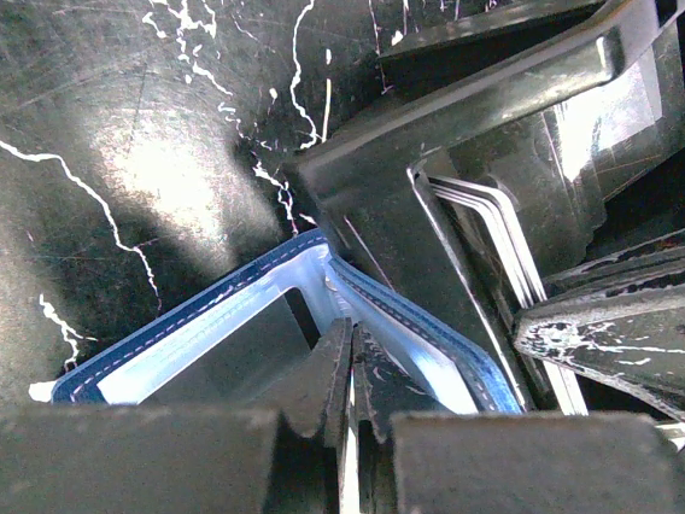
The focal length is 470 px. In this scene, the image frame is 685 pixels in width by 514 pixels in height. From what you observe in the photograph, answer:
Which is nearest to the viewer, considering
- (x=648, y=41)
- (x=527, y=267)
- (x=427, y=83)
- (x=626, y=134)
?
(x=648, y=41)

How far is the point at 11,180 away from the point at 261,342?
0.071 meters

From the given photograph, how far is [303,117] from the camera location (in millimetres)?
134

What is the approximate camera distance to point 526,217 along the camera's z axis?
6.37 inches

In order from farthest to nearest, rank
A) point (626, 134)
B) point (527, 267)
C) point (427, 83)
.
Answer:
point (626, 134), point (427, 83), point (527, 267)

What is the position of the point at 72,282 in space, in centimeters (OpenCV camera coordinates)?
(-6.3, 0.6, 11.1)

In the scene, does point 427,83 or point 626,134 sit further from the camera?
point 626,134

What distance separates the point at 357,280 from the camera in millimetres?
117

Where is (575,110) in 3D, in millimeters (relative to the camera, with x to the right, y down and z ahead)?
(83, -52, 164)

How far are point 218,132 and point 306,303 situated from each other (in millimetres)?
53

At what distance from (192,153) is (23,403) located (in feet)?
0.234

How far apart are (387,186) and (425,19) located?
80 millimetres

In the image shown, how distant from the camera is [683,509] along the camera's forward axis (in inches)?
1.12

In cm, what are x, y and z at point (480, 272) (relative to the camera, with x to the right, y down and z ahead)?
(3.3, 0.4, 11.0)

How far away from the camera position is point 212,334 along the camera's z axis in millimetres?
126

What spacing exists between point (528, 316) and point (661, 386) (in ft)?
0.097

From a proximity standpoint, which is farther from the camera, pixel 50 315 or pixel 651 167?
pixel 651 167

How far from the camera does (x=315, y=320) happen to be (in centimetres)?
14.2

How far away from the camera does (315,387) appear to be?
8.8 centimetres

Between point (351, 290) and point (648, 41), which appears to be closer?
point (648, 41)

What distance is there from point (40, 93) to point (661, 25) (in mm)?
121

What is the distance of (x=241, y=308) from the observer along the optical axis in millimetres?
129

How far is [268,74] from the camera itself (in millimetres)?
126
